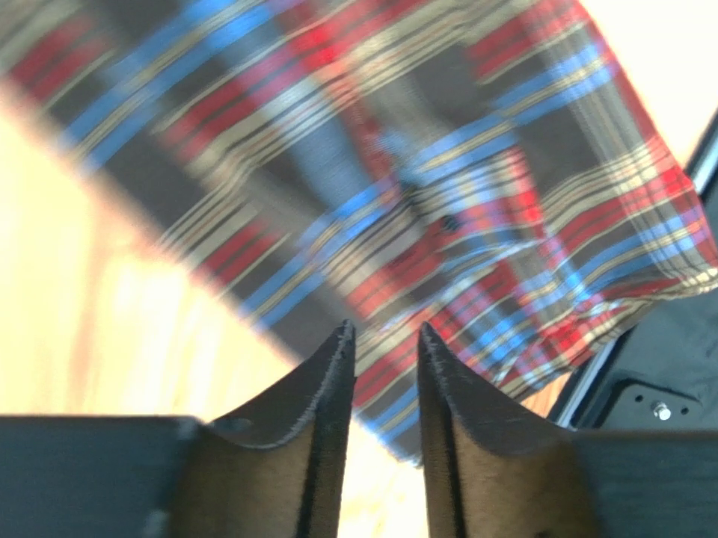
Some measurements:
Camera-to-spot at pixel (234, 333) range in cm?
31.0

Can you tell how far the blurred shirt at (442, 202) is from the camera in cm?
27.3

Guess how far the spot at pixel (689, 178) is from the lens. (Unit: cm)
28.5

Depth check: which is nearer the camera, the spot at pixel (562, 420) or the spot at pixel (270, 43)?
spot at pixel (270, 43)

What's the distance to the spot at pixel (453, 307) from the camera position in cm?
30.4

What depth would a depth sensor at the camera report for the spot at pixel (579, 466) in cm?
3.4

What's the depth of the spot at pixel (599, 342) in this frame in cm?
31.8

